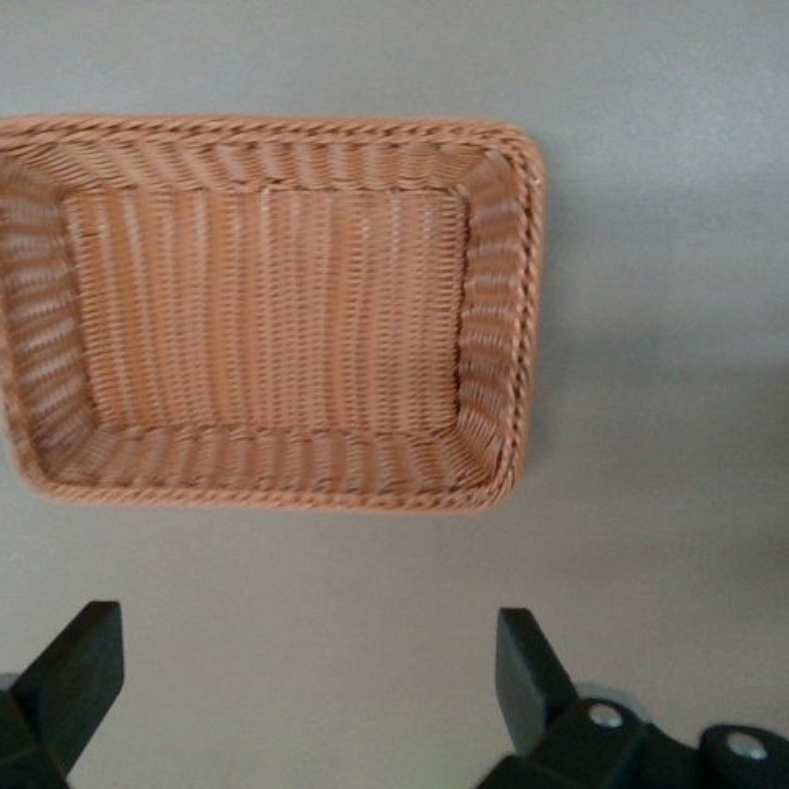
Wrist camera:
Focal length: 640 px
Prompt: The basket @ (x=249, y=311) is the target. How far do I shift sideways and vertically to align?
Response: Left by 6.2 cm and up by 10.0 cm.

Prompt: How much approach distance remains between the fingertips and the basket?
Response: ~29.6 cm.

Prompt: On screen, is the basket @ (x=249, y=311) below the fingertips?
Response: No.

